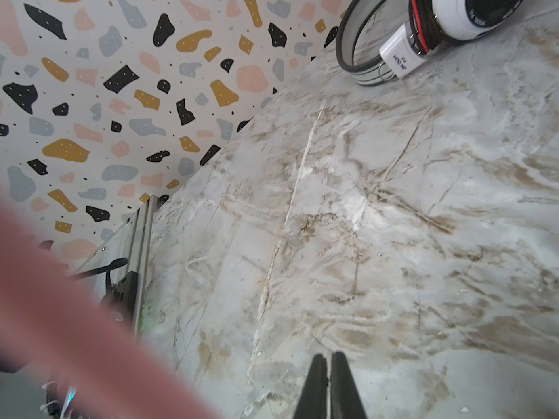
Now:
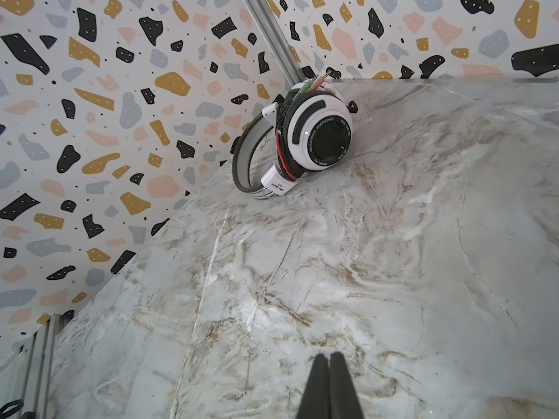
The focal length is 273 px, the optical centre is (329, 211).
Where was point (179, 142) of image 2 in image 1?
[271, 25]
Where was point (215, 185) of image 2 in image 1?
[309, 77]
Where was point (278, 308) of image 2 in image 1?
[399, 208]
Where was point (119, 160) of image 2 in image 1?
[211, 39]
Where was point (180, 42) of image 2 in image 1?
out of view
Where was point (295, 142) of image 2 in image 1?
out of view
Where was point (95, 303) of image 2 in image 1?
[186, 189]
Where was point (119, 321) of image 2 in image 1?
[208, 206]
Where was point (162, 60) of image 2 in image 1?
out of view
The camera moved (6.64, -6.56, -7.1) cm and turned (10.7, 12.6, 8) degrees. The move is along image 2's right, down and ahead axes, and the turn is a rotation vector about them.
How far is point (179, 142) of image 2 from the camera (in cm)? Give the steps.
Same point in image 1: (271, 25)
Lens distortion: small, but non-square pixels can throw off triangulation
Estimated depth ≈ 61.1 cm
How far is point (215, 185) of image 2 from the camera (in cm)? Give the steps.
Same point in image 1: (309, 77)
Lens distortion: small, but non-square pixels can throw off triangulation
Estimated depth ≈ 56.3 cm
